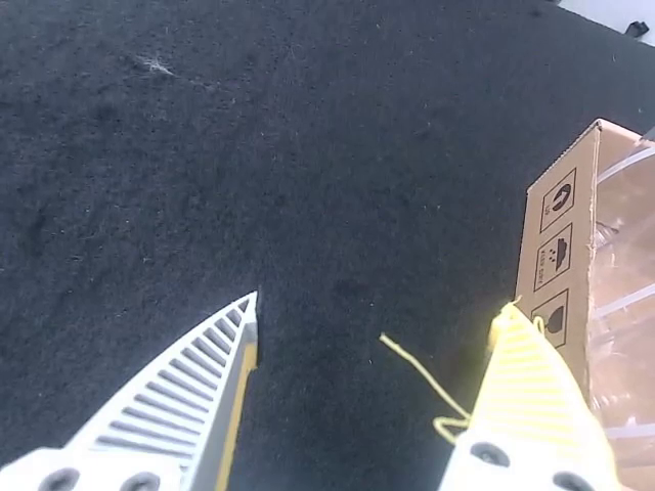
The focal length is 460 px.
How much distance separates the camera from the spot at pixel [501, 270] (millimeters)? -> Roughly 222 millimeters.
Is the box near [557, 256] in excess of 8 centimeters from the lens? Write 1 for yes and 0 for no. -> 1
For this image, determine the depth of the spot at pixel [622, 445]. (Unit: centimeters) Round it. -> Roughly 18 centimeters.
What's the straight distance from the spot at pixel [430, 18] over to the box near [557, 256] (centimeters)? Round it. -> Roughly 21 centimeters.
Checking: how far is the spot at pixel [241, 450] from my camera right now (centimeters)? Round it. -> Roughly 16 centimeters.
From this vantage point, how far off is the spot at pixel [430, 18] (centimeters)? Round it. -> Roughly 33 centimeters.
